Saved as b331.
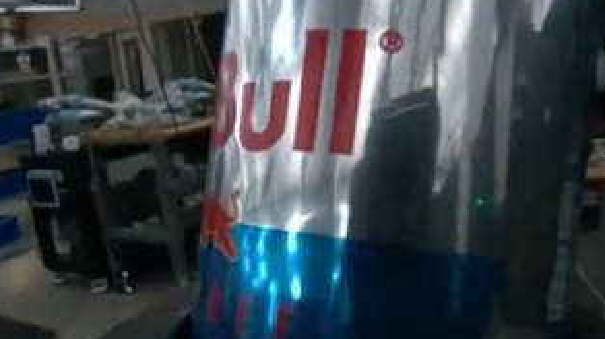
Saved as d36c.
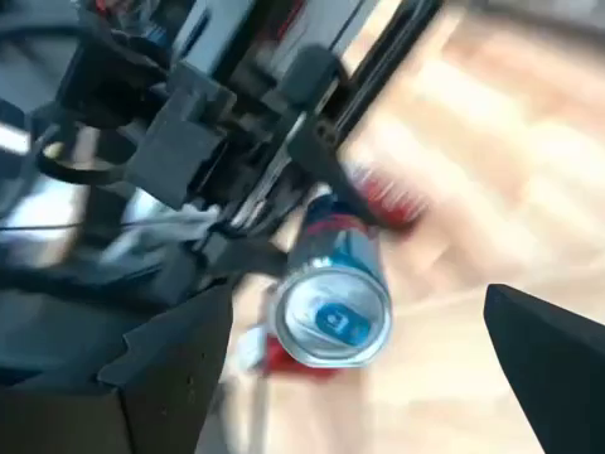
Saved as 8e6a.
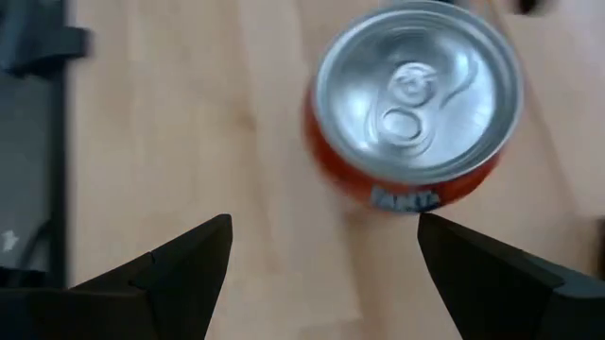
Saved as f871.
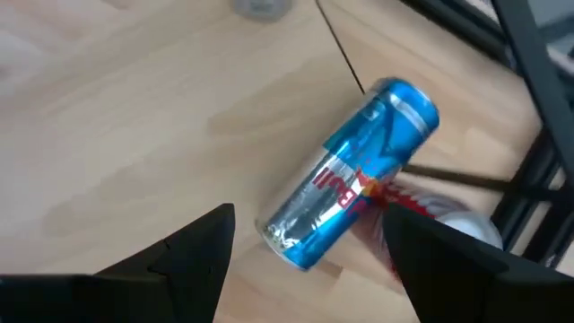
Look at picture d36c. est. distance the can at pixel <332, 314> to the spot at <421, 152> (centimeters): 43.3
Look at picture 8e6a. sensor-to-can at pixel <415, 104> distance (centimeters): 8.6
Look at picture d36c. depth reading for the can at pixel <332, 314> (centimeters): 17.5
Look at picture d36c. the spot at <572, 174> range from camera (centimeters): 38.5
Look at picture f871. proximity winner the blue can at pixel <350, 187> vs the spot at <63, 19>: blue can at pixel <350, 187>
